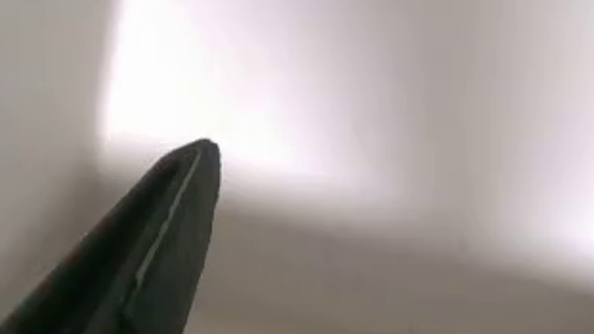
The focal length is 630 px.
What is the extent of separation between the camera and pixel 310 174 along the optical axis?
319 millimetres

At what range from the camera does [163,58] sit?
1.030 feet

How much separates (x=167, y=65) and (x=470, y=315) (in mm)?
199

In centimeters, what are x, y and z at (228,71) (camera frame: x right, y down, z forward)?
(-3.1, -4.6, 31.0)

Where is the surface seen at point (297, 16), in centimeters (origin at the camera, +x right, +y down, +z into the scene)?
(0.1, -7.0, 29.5)

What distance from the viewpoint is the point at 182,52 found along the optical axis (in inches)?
12.26

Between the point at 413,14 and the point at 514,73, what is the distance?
0.180 feet

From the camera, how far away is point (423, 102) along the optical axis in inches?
11.60

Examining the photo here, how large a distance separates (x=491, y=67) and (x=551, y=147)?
49 millimetres

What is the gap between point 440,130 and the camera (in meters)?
0.297

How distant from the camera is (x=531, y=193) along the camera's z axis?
29.7 cm

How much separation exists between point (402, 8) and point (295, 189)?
4.12 inches

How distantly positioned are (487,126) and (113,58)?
181 millimetres

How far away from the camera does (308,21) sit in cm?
29.5

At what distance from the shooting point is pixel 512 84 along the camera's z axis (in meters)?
0.284

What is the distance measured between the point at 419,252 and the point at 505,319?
0.061 metres

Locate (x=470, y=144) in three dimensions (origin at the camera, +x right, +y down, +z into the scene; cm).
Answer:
(8.5, -1.1, 29.6)

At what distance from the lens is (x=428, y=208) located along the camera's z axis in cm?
31.1
